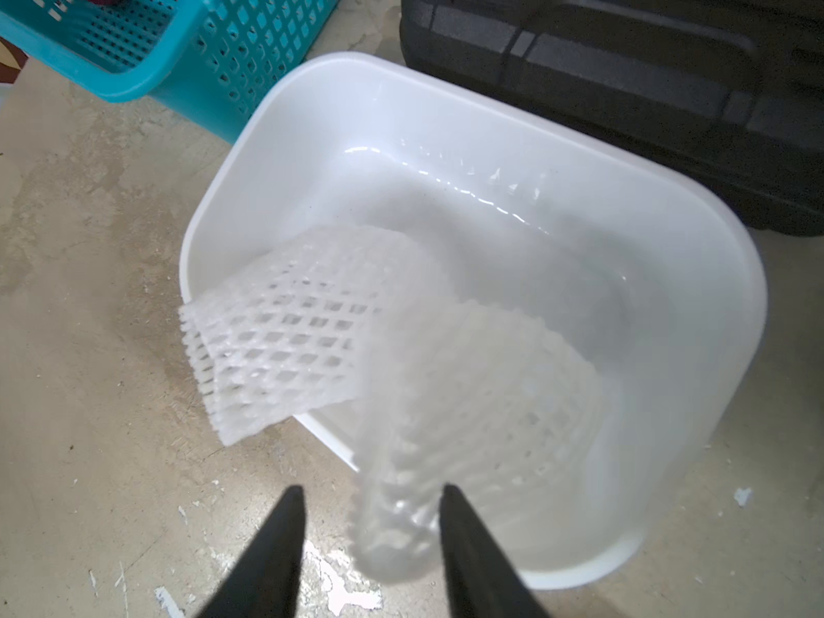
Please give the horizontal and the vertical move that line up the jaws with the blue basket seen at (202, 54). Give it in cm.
left by 9.5 cm, up by 11.9 cm
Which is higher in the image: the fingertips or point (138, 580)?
the fingertips
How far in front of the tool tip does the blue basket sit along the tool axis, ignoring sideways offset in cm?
~16.7 cm
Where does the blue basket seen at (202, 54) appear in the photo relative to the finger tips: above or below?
above
